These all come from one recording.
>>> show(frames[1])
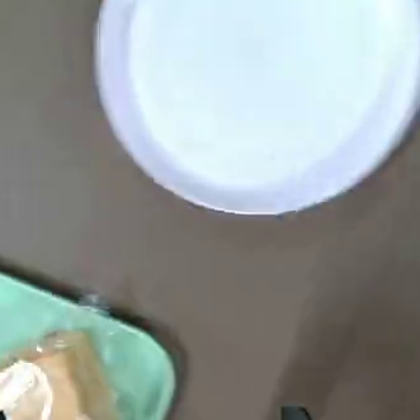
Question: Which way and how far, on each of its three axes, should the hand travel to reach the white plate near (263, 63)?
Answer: 6.0 cm right, 14.5 cm up, 15.5 cm forward

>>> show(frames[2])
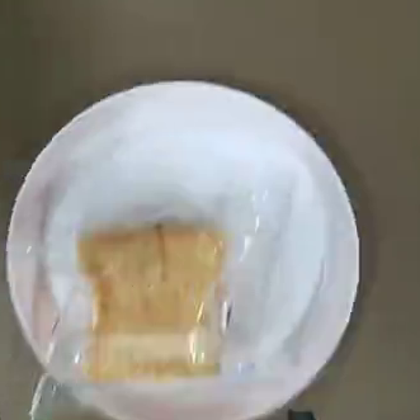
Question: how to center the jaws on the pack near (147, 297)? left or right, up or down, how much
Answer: 0.7 cm left, 1.1 cm up

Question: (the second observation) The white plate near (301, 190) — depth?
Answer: 26.3 cm

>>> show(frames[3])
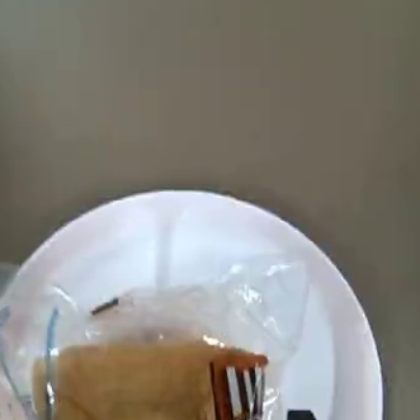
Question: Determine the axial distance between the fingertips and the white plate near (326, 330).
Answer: 8.1 cm

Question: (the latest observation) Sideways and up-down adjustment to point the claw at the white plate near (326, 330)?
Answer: 8.1 cm right, 0.3 cm up

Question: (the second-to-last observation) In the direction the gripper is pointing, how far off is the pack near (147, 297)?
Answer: 12.0 cm

